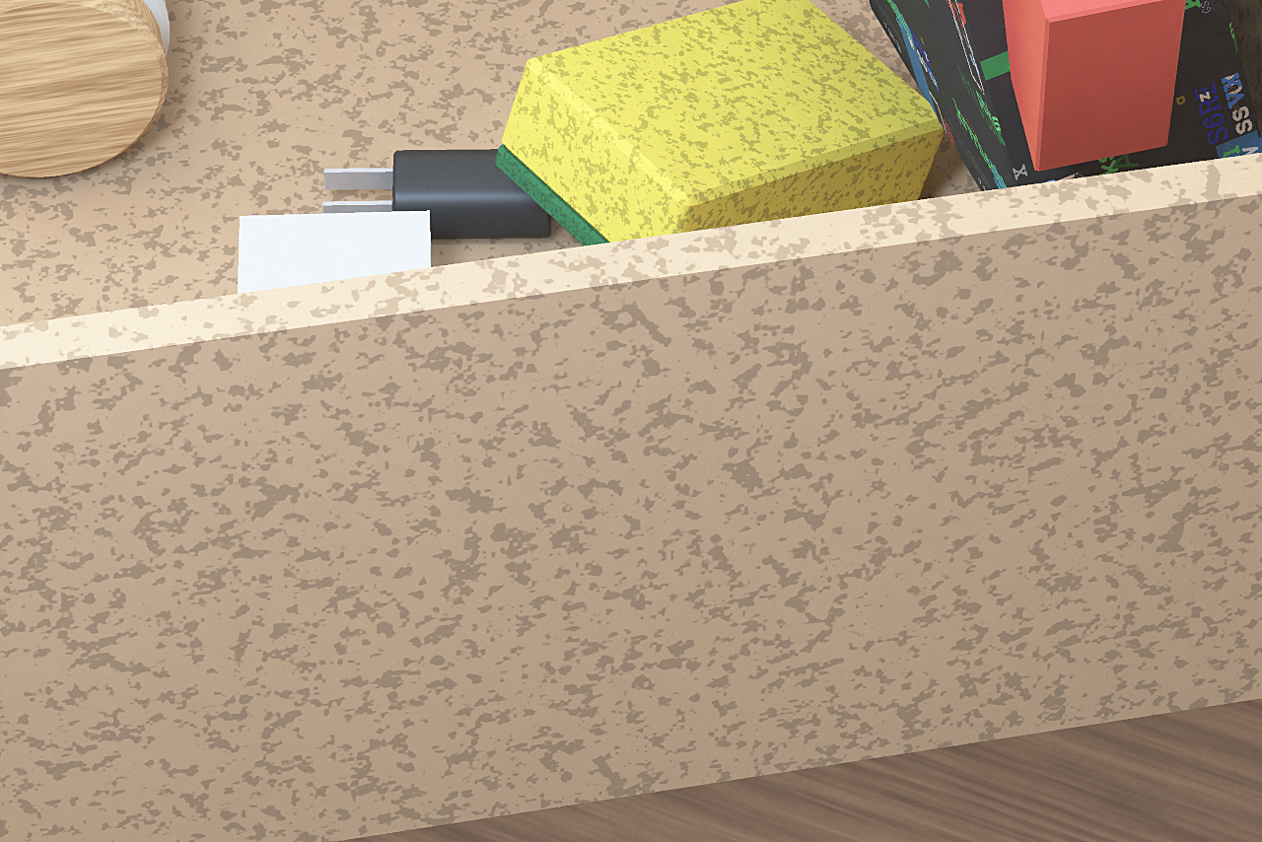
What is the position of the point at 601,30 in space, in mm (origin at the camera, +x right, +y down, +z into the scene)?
(-8, -108, 1280)

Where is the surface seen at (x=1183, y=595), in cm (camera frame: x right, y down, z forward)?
(12.9, 4.1, 108.1)

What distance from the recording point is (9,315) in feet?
3.942

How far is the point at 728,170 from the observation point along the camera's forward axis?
3.800ft

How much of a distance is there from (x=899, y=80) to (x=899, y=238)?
23.9 cm

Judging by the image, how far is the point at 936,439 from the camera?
102.5cm

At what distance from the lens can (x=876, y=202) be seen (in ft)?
3.959

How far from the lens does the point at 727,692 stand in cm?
107.4

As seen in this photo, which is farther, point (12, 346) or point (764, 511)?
point (764, 511)

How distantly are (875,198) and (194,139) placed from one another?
188 mm

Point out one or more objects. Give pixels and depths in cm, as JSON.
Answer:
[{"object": "sponge", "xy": [715, 125], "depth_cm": 117.2}]

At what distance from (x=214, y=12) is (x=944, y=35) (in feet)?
0.828

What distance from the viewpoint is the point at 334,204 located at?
1.213 metres

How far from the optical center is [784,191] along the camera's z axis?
46.11 inches

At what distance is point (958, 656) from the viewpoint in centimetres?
108.1

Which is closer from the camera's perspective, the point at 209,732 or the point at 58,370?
the point at 58,370

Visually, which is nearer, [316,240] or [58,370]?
[58,370]

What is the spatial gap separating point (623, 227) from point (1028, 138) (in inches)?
5.04
